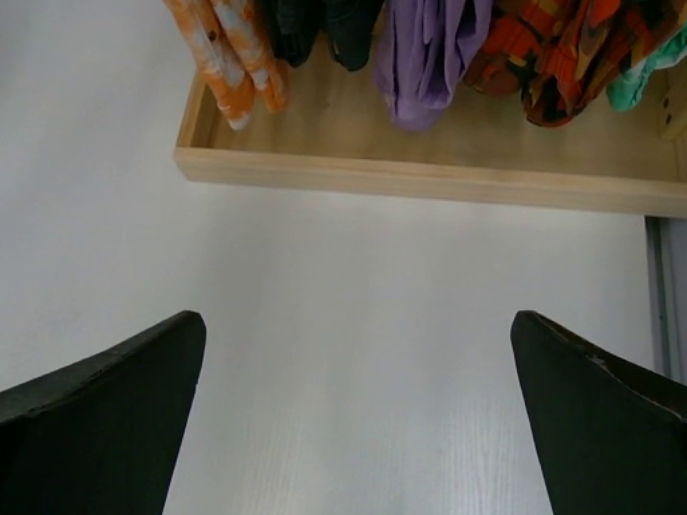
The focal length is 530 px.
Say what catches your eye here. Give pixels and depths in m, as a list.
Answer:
- rack [450, 171]: 0.536 m

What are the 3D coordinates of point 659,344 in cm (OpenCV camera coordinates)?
(32.3, 8.9, 51.8)

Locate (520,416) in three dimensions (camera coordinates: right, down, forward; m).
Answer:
(0.169, 0.152, 0.495)

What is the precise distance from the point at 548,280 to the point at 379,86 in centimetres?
26.2

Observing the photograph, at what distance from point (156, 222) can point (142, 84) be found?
192 mm

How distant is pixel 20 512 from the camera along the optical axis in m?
0.07

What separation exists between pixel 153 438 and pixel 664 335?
55.8cm

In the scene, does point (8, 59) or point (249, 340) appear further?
point (8, 59)

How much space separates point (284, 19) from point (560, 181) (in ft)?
1.04

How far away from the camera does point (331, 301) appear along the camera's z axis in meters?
0.55

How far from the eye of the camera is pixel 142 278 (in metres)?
0.57

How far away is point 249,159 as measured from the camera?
1.829ft

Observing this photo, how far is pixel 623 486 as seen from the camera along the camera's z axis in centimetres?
8.6

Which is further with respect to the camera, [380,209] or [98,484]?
[380,209]

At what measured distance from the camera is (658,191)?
513mm

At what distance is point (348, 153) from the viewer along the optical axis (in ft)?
1.96

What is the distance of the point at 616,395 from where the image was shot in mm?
88

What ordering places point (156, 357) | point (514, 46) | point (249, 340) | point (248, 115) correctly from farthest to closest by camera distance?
point (249, 340)
point (248, 115)
point (514, 46)
point (156, 357)
